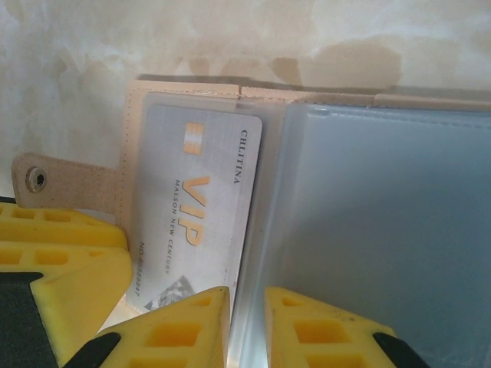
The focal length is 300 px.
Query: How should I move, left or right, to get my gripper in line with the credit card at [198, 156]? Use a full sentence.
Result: Relative to the end effector, the credit card falls on the left.
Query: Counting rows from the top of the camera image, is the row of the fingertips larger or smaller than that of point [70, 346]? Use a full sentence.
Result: The row number is smaller for the fingertips.
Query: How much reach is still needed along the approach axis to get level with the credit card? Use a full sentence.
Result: Only counting the approach direction, the credit card is forward of the fingertip plane by 0.035 m.
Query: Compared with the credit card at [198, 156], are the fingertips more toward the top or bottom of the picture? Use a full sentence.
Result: The fingertips are nearer the bottom of the picture than the credit card at [198, 156].
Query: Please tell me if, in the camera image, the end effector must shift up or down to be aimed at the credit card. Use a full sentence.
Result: To point straight at the credit card, the robot's hand shifts in its camera picture up.
